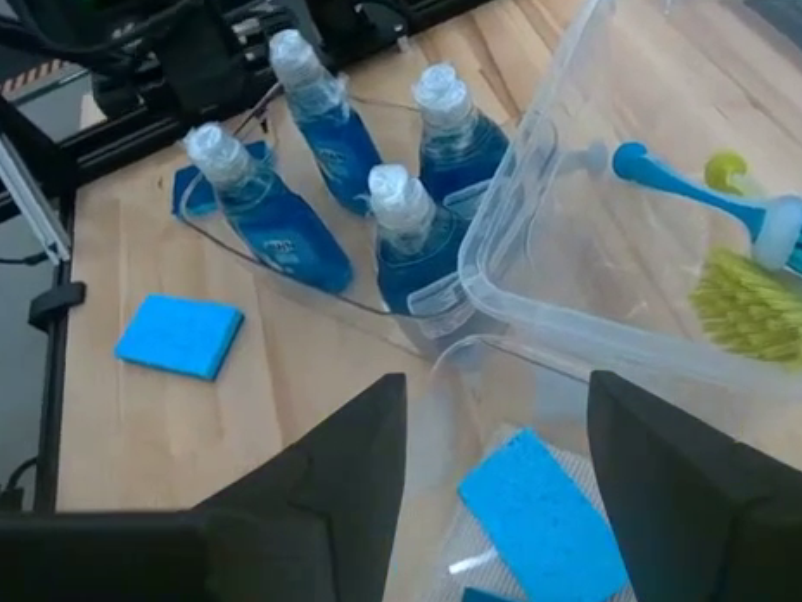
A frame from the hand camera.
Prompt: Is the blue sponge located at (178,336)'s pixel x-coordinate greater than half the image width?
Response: no

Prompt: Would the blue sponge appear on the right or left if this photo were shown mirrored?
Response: right

